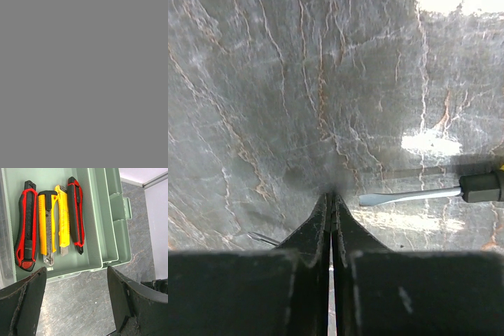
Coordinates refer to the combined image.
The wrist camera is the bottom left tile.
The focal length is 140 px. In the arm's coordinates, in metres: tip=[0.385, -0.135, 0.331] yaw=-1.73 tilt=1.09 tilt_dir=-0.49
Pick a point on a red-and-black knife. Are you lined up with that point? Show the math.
Red-and-black knife: pixel (26, 227)
Where the gripper would land if lowered straight down: (23, 270)
Offset right in the picture ≈ -0.033 m (as if seen from straight overhead; perspective puts the point's pixel right of the landing spot)
Offset up in the picture ≈ 0.075 m
Picture right, in the arm's axes = (cos(yaw), sin(yaw)) = (cos(-1.73), sin(-1.73)) = (-0.159, -0.987)
Picture up, in the arm's axes = (-sin(yaw), cos(yaw)) = (0.987, -0.159)
Move = offset right × picture right + offset up × picture up = -0.033 × (-0.159, -0.987) + 0.075 × (0.987, -0.159) = (0.079, 0.021) m
Target = tip + move = (0.385, -0.135) + (0.079, 0.021) = (0.464, -0.114) m
Length of the move = √(0.079² + 0.021²) = 0.082 m
Lined up (within 0.02 m)? 0.082 ≥ 0.02, so no
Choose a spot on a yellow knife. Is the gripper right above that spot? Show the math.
Yellow knife: pixel (63, 220)
Where the gripper would land if lowered straight down: (23, 270)
Offset right in the picture ≈ 0.036 m
Offset up in the picture ≈ 0.099 m
Picture right, in the arm's axes = (cos(yaw), sin(yaw)) = (cos(-1.73), sin(-1.73)) = (-0.159, -0.987)
Picture up, in the arm's axes = (-sin(yaw), cos(yaw)) = (0.987, -0.159)
Move = offset right × picture right + offset up × picture up = 0.036 × (-0.159, -0.987) + 0.099 × (0.987, -0.159) = (0.092, -0.051) m
Target = tip + move = (0.385, -0.135) + (0.092, -0.051) = (0.477, -0.186) m
Length of the move = √(0.092² + (-0.051)²) = 0.105 m
Lined up (within 0.02 m)? 0.105 ≥ 0.02, so no
